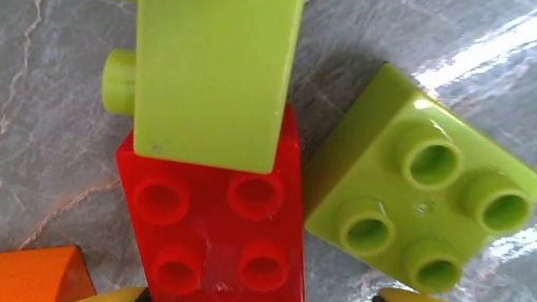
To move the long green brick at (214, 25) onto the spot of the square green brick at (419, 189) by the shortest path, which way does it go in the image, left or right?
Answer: right
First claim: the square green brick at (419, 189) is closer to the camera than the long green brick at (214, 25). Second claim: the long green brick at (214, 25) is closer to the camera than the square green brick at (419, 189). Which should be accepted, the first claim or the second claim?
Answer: the second claim
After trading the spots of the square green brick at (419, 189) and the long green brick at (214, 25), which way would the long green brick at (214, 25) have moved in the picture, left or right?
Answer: right
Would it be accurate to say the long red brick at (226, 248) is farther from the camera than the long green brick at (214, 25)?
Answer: yes
